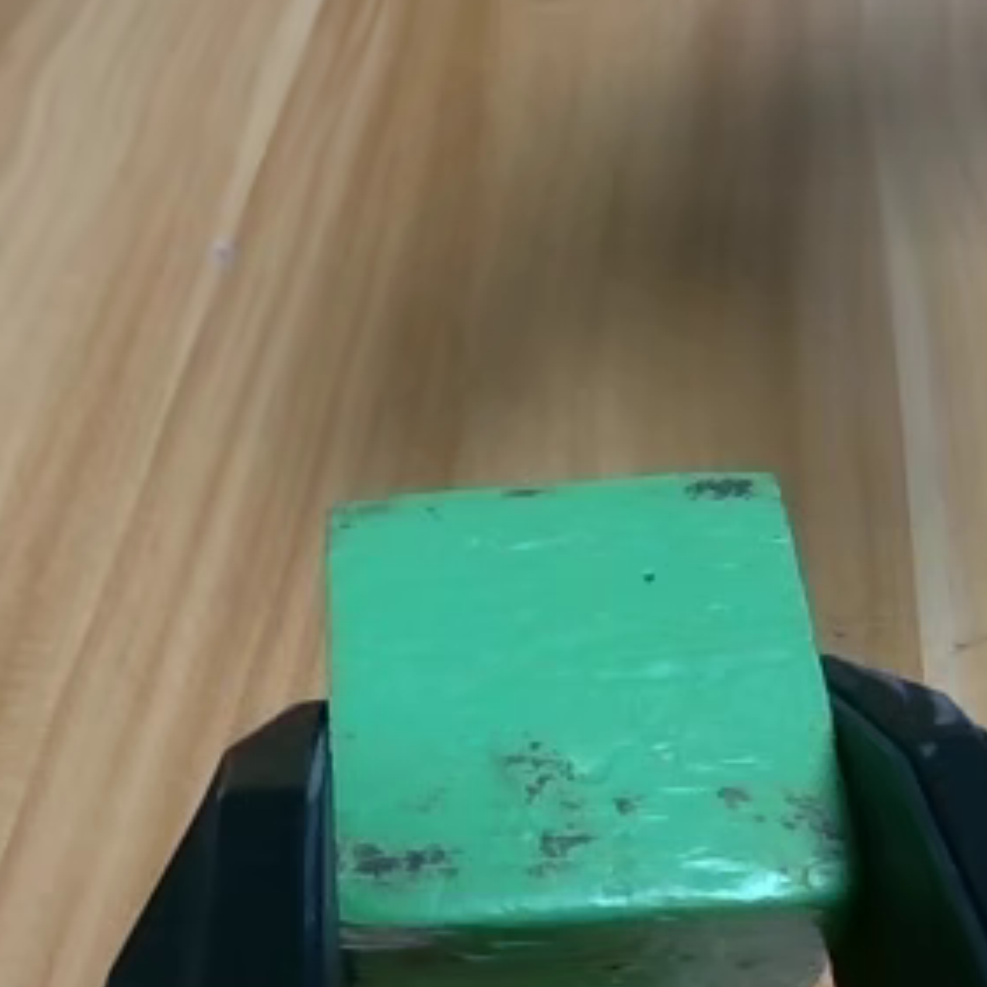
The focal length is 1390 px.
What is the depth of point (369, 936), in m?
0.108
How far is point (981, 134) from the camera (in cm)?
30.1
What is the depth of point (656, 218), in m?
0.289
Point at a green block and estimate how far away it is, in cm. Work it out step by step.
Location: (586, 782)
Edges: (333, 782), (832, 745)
Apparent size = √((832 - 333)² + (782 - 745)²) = 500 px
True size ≈ 4.0 cm
Depth = focal length × true size / apparent size = 1390 × 4.0 / 500 = 11.1 cm
